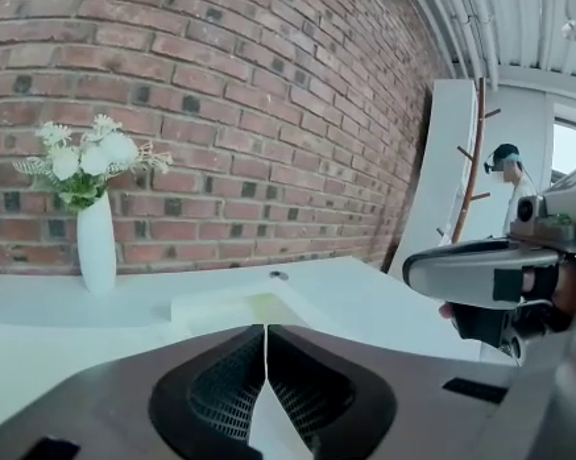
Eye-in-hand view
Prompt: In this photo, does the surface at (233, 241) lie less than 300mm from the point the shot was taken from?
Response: Nope

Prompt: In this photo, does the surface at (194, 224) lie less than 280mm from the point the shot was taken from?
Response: Nope

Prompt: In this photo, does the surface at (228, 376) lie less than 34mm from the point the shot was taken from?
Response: Nope

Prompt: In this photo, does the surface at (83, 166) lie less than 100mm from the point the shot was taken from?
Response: Nope

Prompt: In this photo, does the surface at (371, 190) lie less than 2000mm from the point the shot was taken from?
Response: Yep

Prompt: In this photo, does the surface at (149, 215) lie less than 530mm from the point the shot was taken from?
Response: Yep

